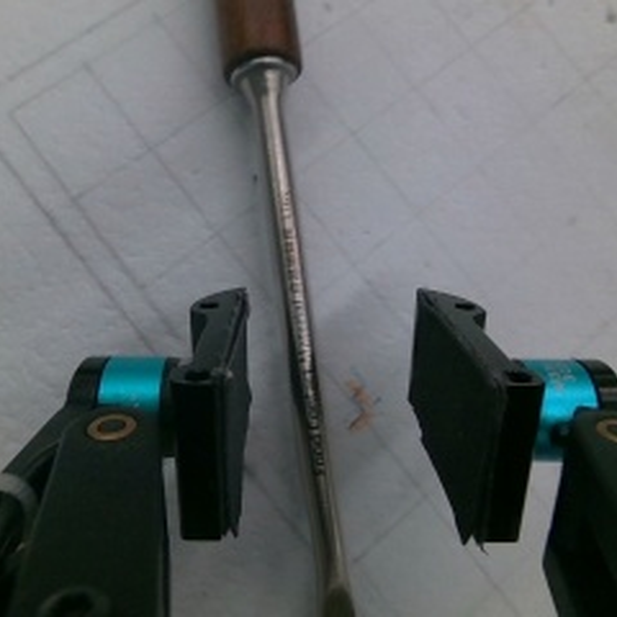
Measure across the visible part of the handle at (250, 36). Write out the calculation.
Real size ~ 1.6 cm
Edge pixels: (222, 39), (297, 33)
Size in pixels = sqrt((297 - 222)**2 + (39 - 33)**2) = 75 px
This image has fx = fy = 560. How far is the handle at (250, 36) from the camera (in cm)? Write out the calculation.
Depth = focal length * real size / size in pixels = 560 * 1.6 / 75 = 11.9 cm
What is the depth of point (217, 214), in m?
0.12
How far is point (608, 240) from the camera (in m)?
0.14
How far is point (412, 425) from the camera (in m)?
0.12
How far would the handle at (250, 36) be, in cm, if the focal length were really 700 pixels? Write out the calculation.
Depth = focal length * real size / size in pixels = 700 * 1.6 / 75 = 14.9 cm
